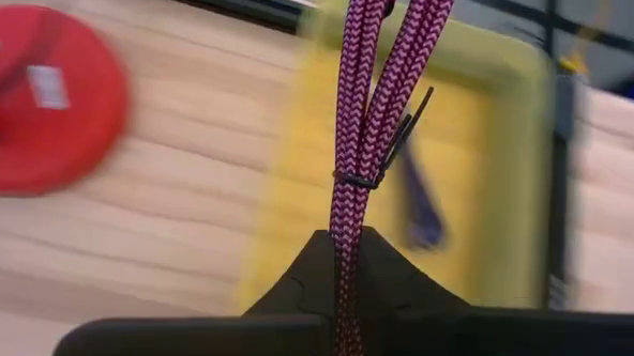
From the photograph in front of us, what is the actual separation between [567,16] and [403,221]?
71.49 inches

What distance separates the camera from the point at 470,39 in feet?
0.937

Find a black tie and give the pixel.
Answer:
(357,182)

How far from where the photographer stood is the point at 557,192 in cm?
31.1

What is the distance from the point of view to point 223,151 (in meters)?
0.283

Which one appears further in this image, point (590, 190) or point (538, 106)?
point (590, 190)

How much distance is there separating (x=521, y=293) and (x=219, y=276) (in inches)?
8.57

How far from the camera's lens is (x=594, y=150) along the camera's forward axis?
34.9 centimetres

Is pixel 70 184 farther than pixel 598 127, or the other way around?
pixel 598 127

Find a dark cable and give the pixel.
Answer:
[421, 209]

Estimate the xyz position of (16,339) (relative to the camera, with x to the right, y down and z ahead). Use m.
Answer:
(-0.207, 0.111, 0.227)

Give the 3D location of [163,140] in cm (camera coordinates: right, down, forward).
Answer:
(-12.4, -3.0, 27.7)

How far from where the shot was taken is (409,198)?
0.959 ft

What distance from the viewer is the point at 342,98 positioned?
9.6 centimetres

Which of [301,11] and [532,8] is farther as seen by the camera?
[532,8]

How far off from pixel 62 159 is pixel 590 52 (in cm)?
197.6

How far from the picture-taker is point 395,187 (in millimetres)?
300

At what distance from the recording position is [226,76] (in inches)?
11.75

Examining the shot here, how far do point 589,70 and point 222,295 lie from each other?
1867 mm
